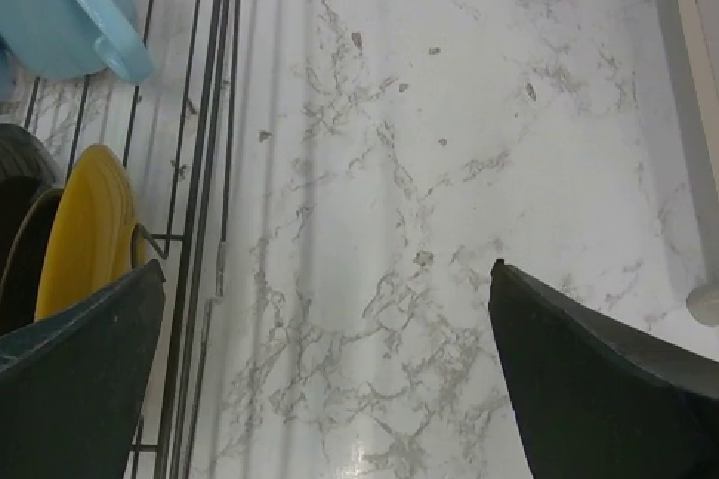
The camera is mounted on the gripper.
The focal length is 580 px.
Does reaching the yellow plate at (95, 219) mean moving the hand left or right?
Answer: Left
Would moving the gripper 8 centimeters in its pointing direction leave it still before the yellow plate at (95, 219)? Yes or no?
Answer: No
